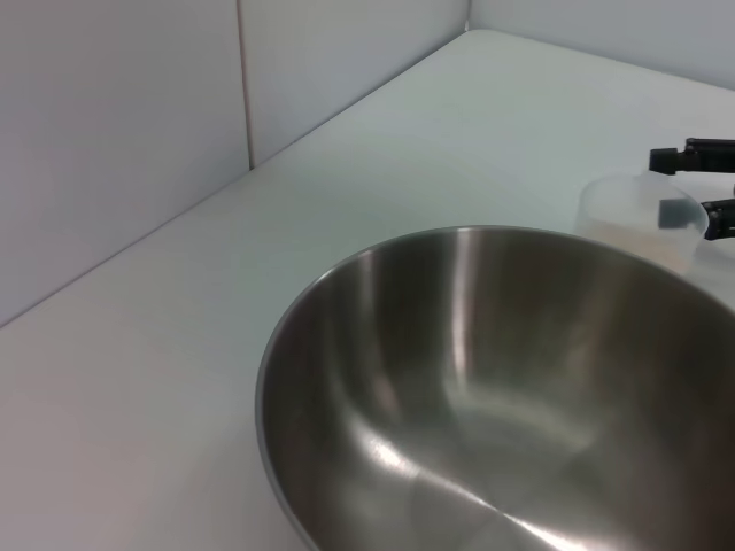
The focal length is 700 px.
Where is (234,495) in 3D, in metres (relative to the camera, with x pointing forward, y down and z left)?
(0.337, 0.104, 0.060)

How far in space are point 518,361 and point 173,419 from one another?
18.7cm

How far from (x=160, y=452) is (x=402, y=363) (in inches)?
5.18

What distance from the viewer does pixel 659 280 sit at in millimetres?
344

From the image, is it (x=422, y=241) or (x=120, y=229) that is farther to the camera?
(x=120, y=229)

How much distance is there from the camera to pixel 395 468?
34.4 cm

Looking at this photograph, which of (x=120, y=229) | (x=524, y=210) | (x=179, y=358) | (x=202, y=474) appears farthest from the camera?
(x=524, y=210)

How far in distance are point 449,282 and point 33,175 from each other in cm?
24.0

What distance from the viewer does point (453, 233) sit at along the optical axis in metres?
0.36

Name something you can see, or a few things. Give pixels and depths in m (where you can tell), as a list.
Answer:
- cup [641, 214]
- bowl [495, 390]: 0.382 m

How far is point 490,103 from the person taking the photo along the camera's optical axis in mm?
661

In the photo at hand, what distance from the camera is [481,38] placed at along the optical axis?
78.3 centimetres

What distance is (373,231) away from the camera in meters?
0.50

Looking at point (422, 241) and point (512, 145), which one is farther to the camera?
point (512, 145)

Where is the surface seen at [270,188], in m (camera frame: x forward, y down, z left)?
(0.541, -0.070, 0.069)

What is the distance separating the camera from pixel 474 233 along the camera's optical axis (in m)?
0.37

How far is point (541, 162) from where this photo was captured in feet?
1.90

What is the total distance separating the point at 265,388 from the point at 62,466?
0.14 metres
